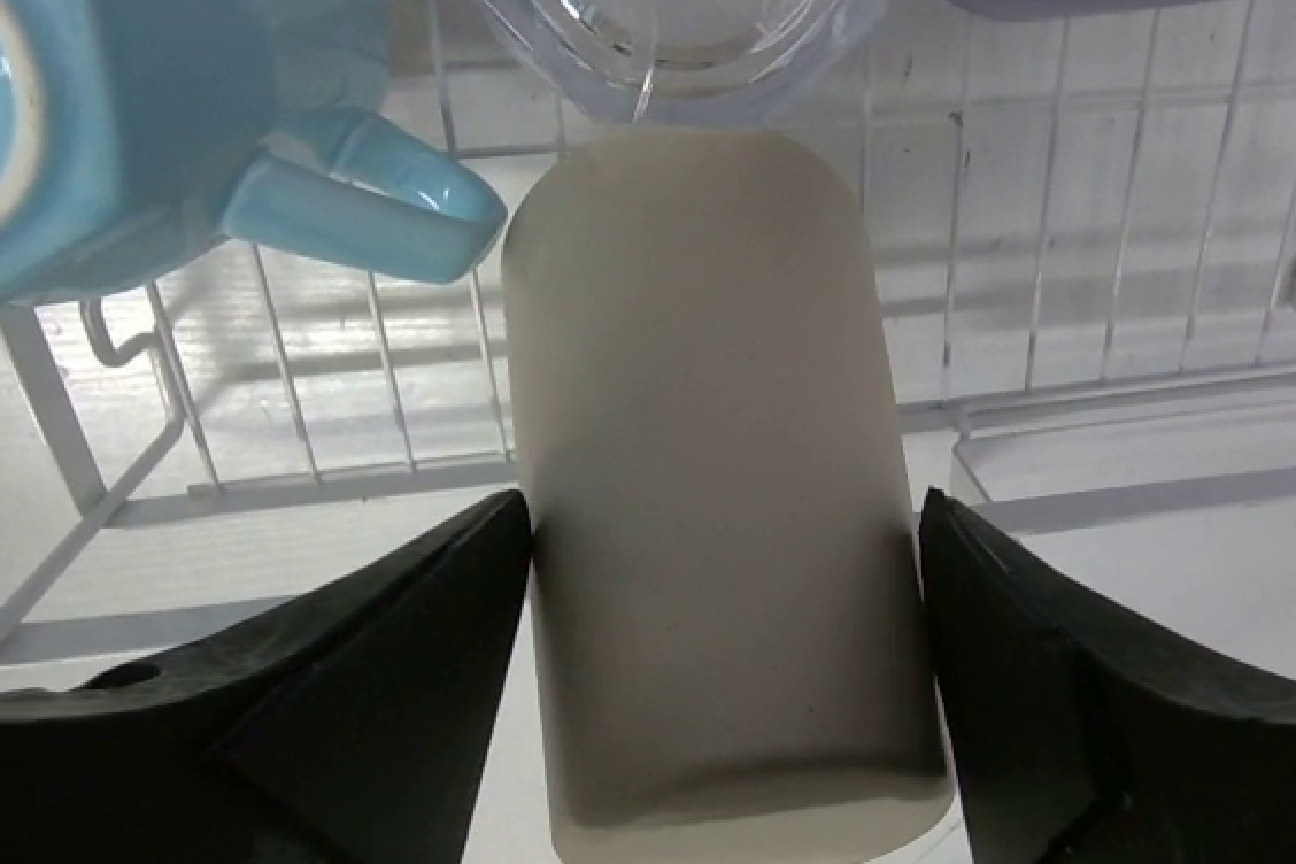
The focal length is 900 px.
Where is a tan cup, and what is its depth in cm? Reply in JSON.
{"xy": [743, 720], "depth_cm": 11.5}
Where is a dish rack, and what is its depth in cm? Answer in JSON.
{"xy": [1182, 224], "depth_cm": 30.9}
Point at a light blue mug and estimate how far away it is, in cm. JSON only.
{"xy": [196, 5], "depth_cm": 11.8}
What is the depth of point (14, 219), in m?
0.110
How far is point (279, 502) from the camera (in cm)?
24.3
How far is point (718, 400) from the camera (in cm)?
13.0
